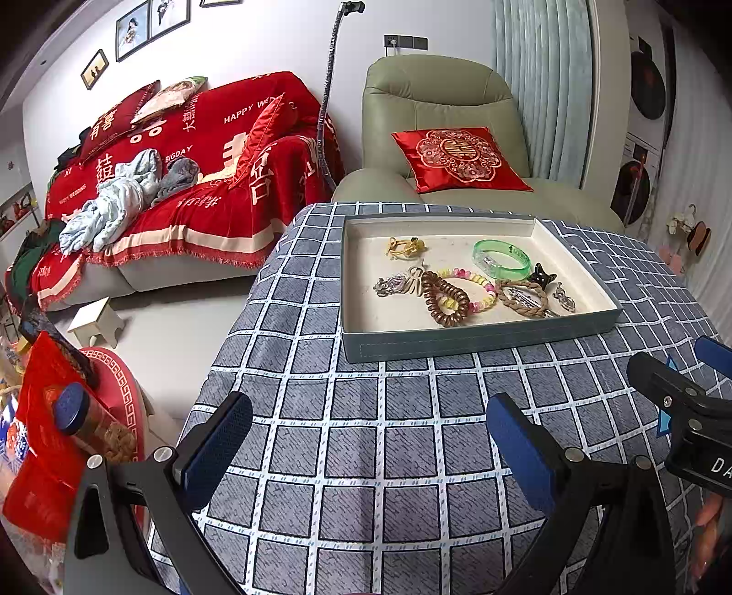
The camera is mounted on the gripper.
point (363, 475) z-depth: 6.2 in
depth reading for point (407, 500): 5.6 in
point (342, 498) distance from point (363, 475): 0.8 in
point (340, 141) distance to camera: 54.2 in
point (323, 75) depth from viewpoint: 45.3 in
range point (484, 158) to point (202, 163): 52.5 in
